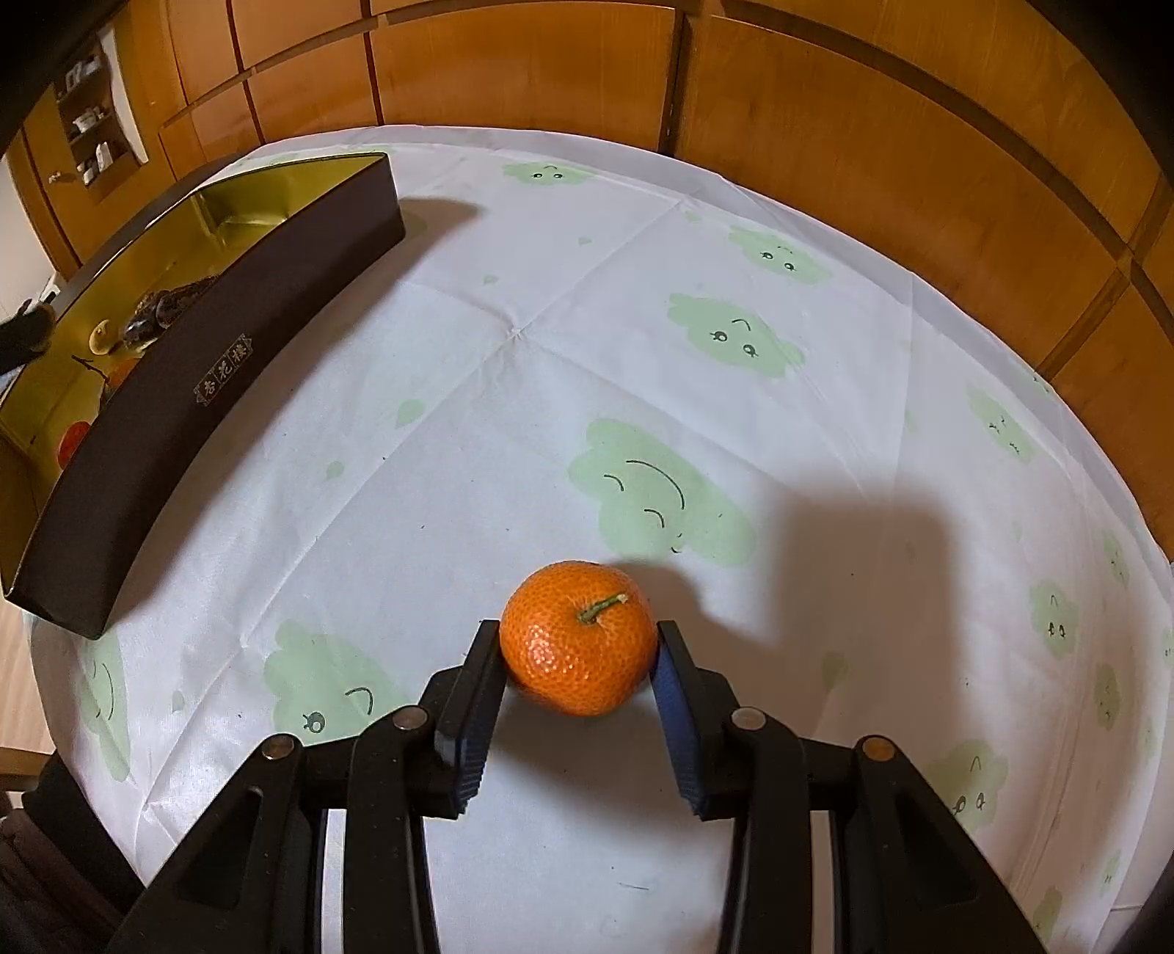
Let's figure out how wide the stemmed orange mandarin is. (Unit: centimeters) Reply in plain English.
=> roughly 3.8 centimeters
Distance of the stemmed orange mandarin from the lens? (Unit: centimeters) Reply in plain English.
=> I'd say 9.7 centimeters.
